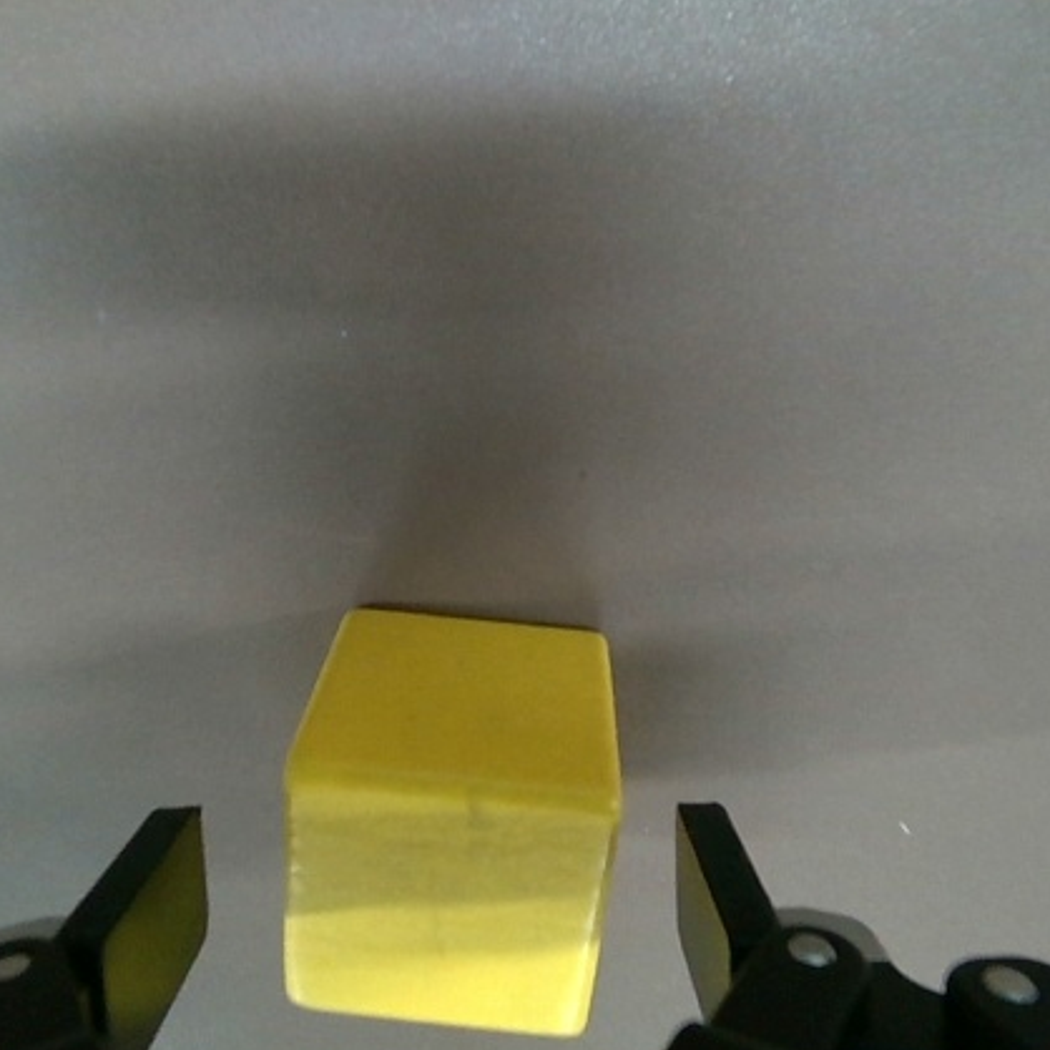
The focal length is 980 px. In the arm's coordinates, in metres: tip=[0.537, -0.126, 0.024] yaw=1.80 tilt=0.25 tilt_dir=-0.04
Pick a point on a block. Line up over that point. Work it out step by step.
Block: pixel (453, 842)
Spot straight below the gripper: (439, 837)
Gap right in the image ≈ 0.005 m
Gap up in the image ≈ 0.013 m
Image right, in the arm's axes = (cos(yaw), sin(yaw)) = (cos(1.80), sin(1.80)) = (-0.227, 0.974)
Image up, in the arm's axes = (-sin(yaw), cos(yaw)) = (-0.974, -0.227)
Move = gap right · image right + gap up · image up = 0.005 · (-0.227, 0.974) + 0.013 · (-0.974, -0.227) = (-0.014, 0.002) m
Goal = tip + move = (0.537, -0.126) + (-0.014, 0.002) = (0.523, -0.124) m
Distance to move = √((-0.014)² + 0.002²) = 0.014 m
Lined up to begin with (within 0.02 m)? 0.014 < 0.02, so yes
